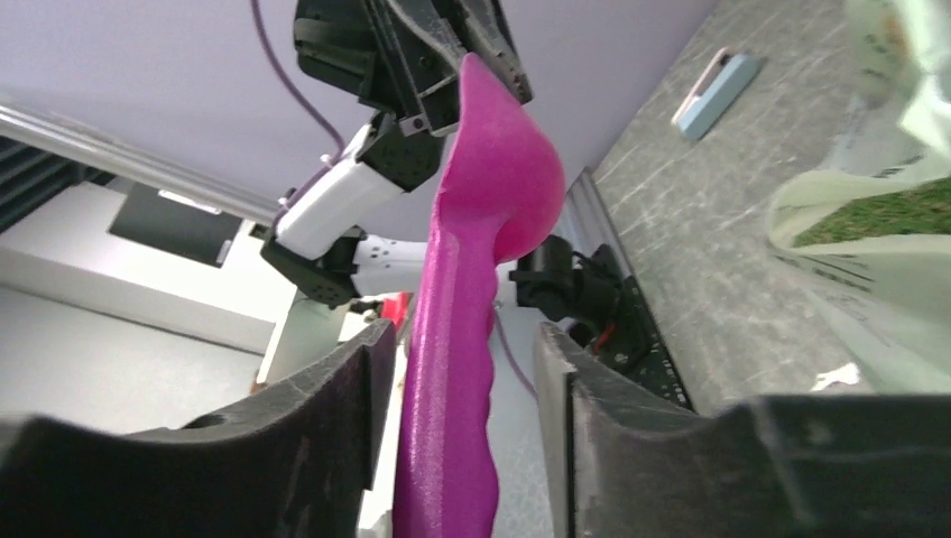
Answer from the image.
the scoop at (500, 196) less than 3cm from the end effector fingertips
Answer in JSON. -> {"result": false}
